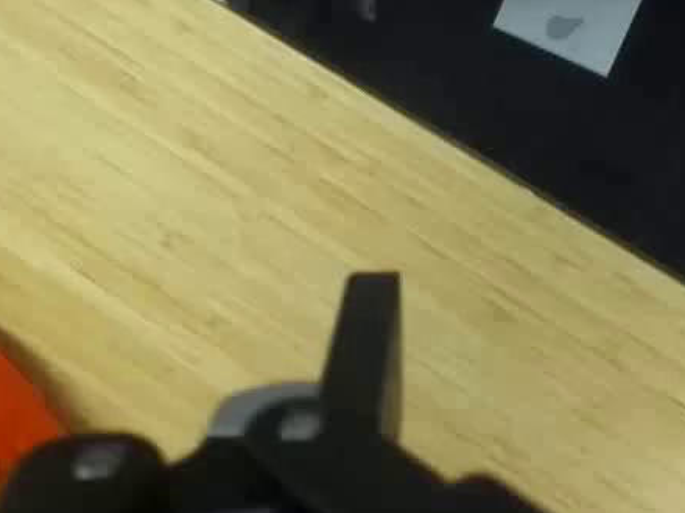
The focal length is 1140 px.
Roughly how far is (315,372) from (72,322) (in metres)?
0.119

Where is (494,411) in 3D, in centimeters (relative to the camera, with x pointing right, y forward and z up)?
(6.6, 49.8, -6.7)

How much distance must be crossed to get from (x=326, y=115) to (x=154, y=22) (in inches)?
3.49

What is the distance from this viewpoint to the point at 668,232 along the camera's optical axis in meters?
1.327

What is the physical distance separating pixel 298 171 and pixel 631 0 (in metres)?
0.900

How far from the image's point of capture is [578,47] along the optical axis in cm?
132.0

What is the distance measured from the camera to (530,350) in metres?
0.488

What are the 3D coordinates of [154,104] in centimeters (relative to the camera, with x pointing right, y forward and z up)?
(-8.2, 52.4, 6.8)

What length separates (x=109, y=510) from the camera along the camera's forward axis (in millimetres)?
106

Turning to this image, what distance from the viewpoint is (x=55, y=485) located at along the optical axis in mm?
110

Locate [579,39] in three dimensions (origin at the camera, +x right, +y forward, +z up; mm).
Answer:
(281, 1318, 257)

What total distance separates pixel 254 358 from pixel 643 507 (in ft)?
0.604

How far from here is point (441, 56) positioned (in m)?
1.380

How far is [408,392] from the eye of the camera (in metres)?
0.509

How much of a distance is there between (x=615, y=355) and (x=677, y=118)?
89.3 centimetres

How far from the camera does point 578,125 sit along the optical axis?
1.340 m

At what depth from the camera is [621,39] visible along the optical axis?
1.305m

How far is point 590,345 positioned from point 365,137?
0.132m
